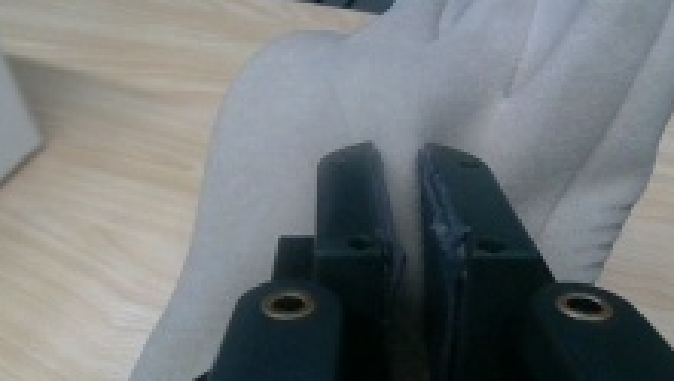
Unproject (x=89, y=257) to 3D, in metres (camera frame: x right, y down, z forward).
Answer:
(-0.125, 0.034, 0.335)

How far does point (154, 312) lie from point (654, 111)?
0.246 m

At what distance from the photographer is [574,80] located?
0.109 meters

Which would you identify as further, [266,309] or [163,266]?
[163,266]

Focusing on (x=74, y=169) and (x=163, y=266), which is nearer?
(x=163, y=266)

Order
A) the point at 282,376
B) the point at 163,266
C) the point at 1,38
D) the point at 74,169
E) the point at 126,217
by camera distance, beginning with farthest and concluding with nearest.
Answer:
the point at 1,38
the point at 74,169
the point at 126,217
the point at 163,266
the point at 282,376

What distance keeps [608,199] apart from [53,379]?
0.253 m

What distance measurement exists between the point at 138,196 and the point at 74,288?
64mm

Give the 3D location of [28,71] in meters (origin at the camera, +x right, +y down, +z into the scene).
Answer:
(-0.214, -0.083, 0.454)

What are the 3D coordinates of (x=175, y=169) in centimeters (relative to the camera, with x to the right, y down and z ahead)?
(-9.3, -1.2, 37.9)

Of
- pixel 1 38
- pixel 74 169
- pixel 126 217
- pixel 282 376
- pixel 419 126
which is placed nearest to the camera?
pixel 282 376

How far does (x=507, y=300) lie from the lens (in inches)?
3.02

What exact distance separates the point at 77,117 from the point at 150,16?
0.122m

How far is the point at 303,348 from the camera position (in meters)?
0.066

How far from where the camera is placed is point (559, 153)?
11.5 centimetres

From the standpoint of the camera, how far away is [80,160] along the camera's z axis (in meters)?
0.388

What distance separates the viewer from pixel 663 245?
12.67 inches

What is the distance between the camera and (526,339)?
0.072m

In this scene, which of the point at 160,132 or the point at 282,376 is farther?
the point at 160,132

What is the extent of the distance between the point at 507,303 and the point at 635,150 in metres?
0.063

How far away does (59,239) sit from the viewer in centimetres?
34.5

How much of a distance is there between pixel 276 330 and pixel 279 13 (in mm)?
454

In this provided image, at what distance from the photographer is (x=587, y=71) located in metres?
0.108
